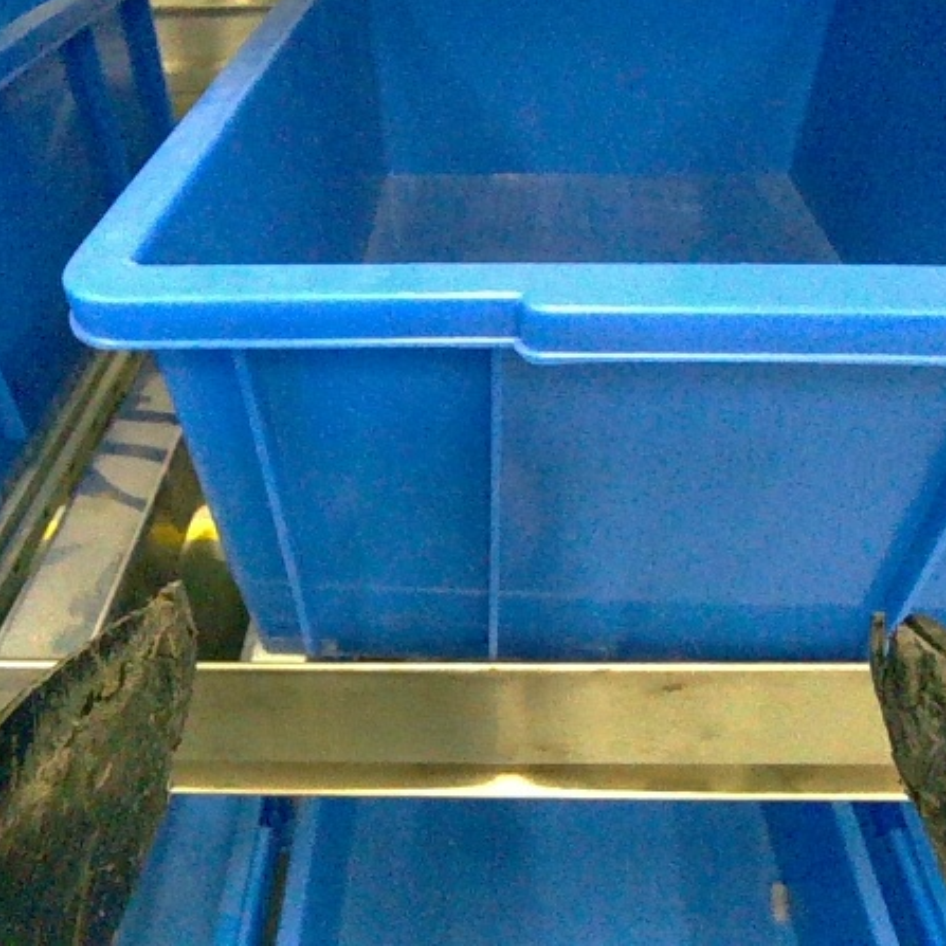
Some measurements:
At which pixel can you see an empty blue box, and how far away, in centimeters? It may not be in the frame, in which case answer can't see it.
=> (591, 320), 18.7 cm
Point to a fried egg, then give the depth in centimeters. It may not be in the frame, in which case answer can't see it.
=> can't see it
